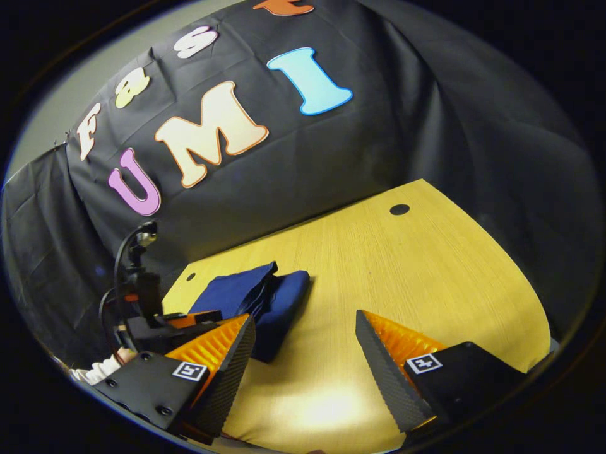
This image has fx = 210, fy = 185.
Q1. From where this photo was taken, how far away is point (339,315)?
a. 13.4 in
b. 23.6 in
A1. a

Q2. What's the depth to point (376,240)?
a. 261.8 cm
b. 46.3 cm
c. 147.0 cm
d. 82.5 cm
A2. b

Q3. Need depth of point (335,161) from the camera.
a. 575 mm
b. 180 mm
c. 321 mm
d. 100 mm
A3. a

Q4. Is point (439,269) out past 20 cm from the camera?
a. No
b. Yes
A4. b

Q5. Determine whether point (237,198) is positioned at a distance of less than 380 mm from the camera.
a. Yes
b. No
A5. b

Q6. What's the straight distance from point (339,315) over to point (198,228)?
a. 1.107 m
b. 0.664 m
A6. b

